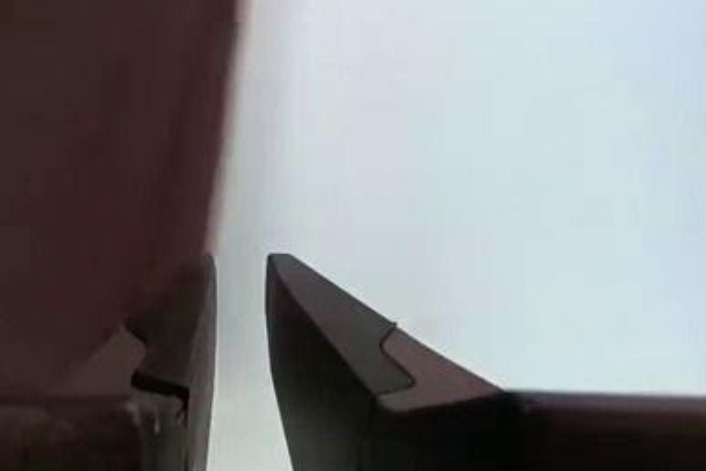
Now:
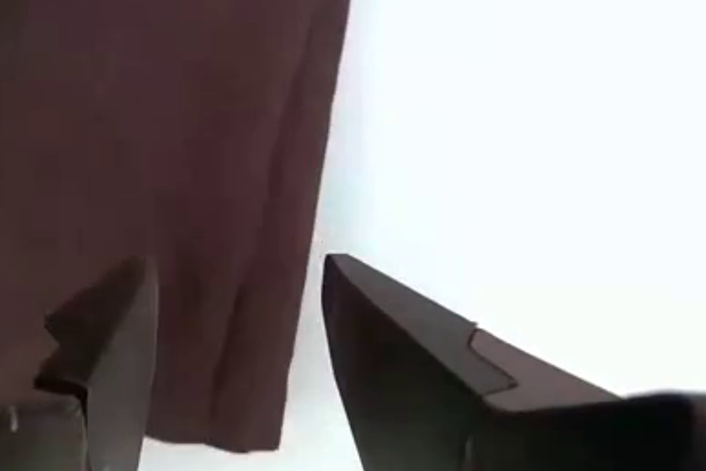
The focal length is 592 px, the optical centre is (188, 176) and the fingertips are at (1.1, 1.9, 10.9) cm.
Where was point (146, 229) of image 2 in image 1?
[69, 221]
